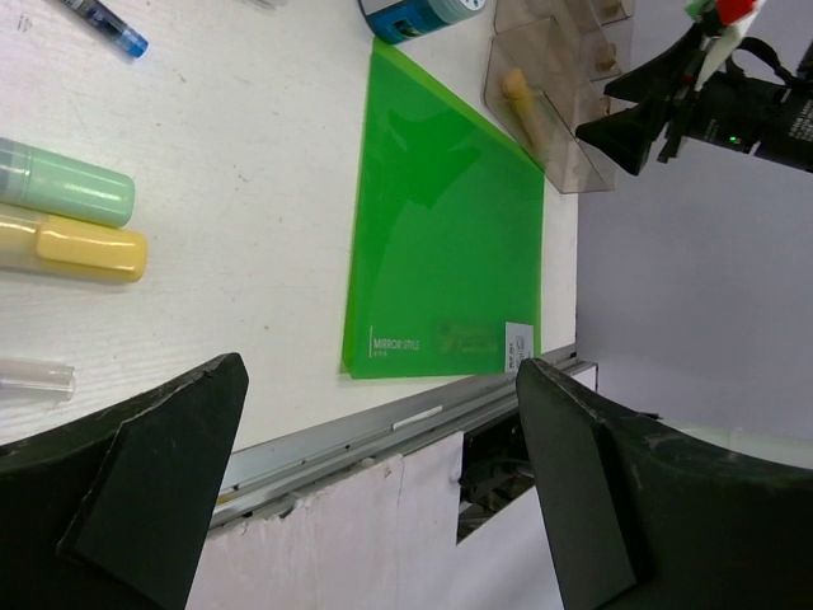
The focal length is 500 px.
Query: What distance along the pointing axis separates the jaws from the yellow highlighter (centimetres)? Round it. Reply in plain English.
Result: Looking down the gripper's axis, the fingertips are behind the yellow highlighter by 6 centimeters.
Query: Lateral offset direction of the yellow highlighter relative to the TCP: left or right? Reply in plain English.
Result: In the photo, the yellow highlighter is found to the left of the gripper.
